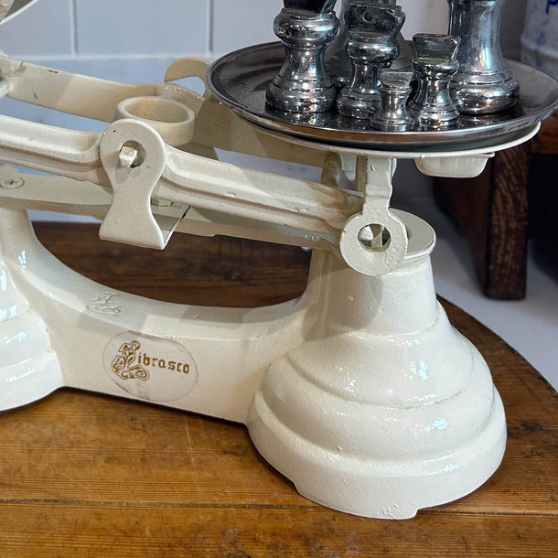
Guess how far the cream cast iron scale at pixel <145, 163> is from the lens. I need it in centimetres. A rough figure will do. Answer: Approximately 61 cm.
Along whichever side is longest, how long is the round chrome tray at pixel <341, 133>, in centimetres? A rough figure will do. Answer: Maybe 14 cm.
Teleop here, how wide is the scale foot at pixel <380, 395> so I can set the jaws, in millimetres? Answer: Around 109 mm across.
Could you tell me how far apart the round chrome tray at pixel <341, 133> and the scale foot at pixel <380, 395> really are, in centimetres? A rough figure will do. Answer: 13 cm
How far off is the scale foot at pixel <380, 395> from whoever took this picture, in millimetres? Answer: Its depth is about 612 mm.
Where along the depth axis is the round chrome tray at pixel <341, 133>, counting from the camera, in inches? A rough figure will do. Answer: Close to 22 in.
